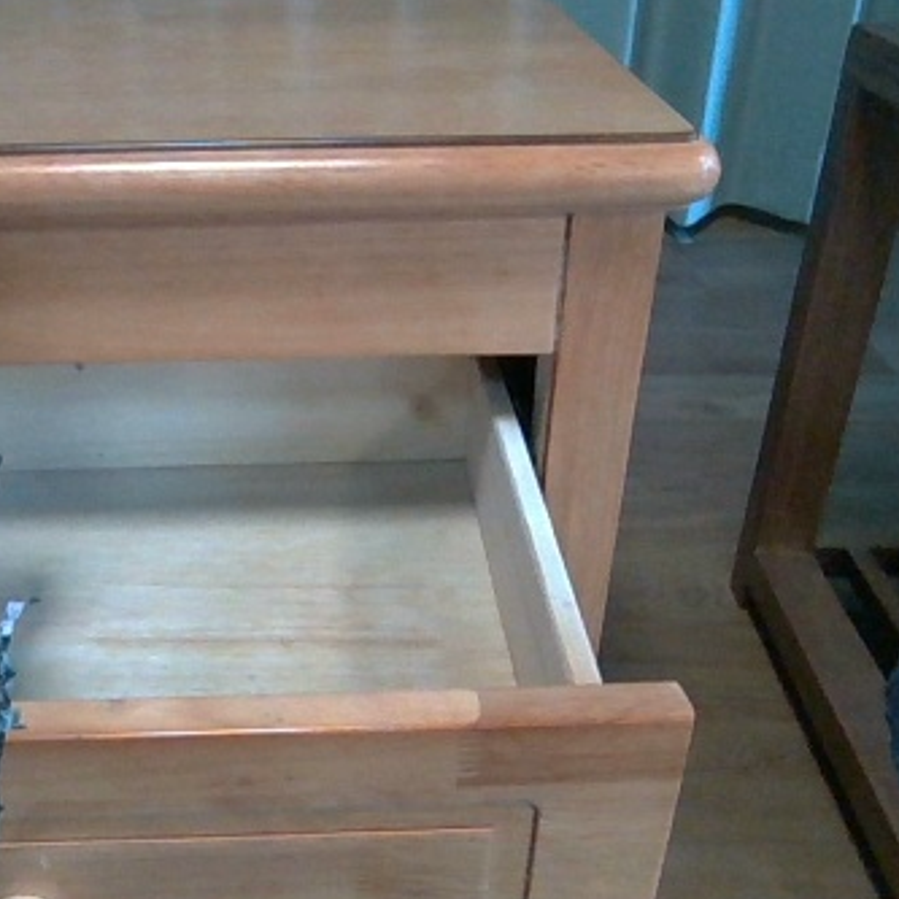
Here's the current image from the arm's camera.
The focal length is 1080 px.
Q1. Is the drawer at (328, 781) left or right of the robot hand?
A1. left

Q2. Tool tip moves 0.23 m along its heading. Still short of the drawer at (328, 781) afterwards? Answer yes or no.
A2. no

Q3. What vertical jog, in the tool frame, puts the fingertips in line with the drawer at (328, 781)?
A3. 0.157 m down

